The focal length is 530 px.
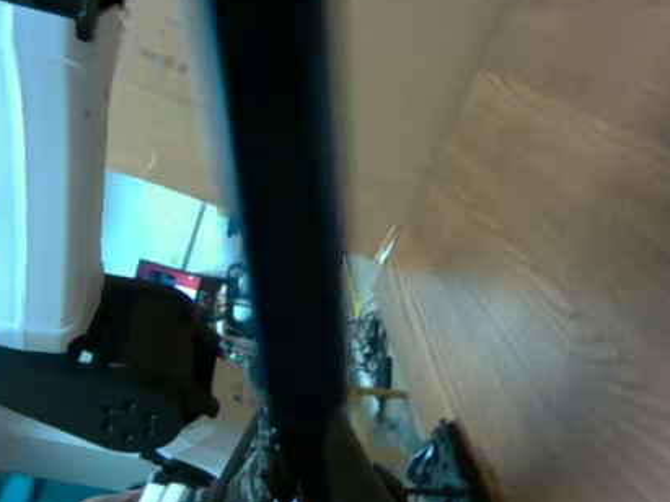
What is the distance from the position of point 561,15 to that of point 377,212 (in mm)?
438

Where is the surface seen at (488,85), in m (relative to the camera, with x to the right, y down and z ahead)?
(0.238, -0.258, 0.827)

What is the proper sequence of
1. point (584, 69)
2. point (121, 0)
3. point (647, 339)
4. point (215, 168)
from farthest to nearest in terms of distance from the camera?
point (215, 168) > point (584, 69) > point (647, 339) > point (121, 0)

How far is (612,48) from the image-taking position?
1.888ft

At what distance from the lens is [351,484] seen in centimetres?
6.6

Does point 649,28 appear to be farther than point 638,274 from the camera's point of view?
Yes

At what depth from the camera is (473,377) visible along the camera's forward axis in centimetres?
63.2

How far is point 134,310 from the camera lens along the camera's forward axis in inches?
12.71

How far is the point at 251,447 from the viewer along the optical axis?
75 millimetres

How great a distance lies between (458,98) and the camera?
0.893 metres

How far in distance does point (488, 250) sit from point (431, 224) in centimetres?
18.8

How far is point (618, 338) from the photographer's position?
0.456 m

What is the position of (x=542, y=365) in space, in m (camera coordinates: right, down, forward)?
(0.205, 0.114, 0.532)

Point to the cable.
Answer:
[281, 245]

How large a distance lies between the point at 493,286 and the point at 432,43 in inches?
16.71

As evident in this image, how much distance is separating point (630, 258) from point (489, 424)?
0.231 m

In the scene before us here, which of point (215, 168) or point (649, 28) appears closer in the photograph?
point (649, 28)

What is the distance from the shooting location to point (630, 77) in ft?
1.766
